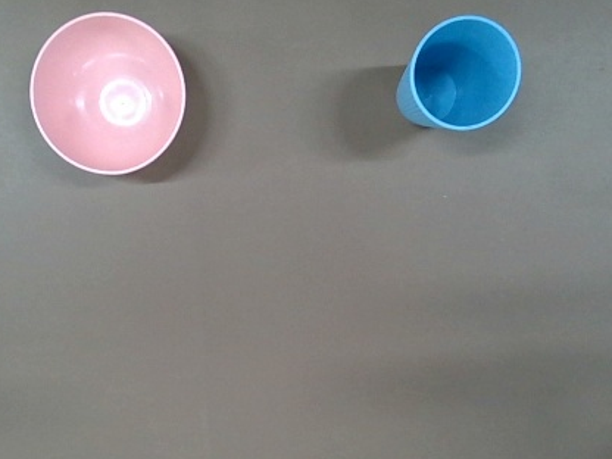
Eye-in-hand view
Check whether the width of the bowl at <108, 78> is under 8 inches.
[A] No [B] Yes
B
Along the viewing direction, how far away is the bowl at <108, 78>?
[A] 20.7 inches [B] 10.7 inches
A
